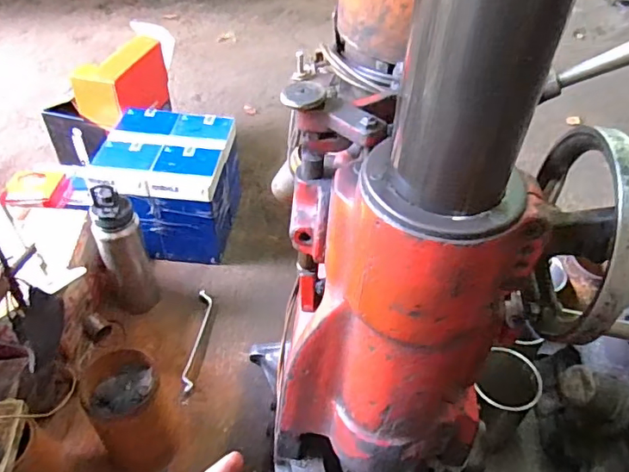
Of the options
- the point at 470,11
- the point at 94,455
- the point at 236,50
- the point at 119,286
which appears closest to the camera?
the point at 470,11

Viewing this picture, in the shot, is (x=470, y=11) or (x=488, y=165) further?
(x=488, y=165)

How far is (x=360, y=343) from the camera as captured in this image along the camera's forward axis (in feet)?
1.167

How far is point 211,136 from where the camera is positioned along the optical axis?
1.089 m

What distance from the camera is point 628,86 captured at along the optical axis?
65.63 inches

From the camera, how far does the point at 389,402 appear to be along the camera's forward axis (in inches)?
14.84

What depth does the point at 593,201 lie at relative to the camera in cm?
131.6

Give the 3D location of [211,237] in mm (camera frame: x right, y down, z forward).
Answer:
(-210, 3, 1077)

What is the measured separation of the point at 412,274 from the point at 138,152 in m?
0.872

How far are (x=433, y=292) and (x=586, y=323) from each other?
12.7 centimetres

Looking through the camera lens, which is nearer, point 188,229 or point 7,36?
point 188,229

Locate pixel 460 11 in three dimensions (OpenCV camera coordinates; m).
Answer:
(0.058, -0.089, 0.210)

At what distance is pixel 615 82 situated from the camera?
1.662 metres

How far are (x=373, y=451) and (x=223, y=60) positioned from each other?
1.549 meters

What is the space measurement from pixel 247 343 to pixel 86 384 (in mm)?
333

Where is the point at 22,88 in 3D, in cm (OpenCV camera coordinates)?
(-86.9, -44.0, 157.2)

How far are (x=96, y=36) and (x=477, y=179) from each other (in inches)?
72.95

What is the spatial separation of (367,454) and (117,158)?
0.791m

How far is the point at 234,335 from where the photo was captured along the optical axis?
1000 millimetres

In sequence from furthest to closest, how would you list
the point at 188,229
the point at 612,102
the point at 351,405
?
the point at 612,102, the point at 188,229, the point at 351,405

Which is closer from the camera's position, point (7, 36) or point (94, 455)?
point (94, 455)

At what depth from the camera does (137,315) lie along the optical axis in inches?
40.65

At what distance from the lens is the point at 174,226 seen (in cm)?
105.6
